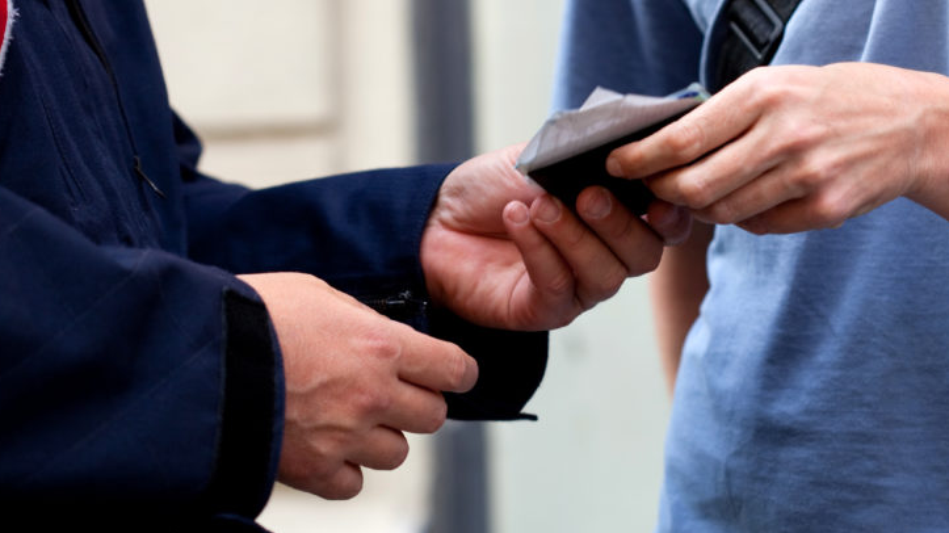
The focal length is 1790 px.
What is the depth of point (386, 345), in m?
1.03
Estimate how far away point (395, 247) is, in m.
1.21
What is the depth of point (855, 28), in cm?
114.3
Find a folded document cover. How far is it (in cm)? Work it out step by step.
Pixel: (596, 138)
Endpoints: (530, 177), (704, 89)
Apparent span = √((704 − 530)² + (177 − 89)²) = 195 px
Real span ≈ 11.0 cm
Depth = focal length × real span / apparent span = 1790 × 11.0 / 195 = 101.0 cm
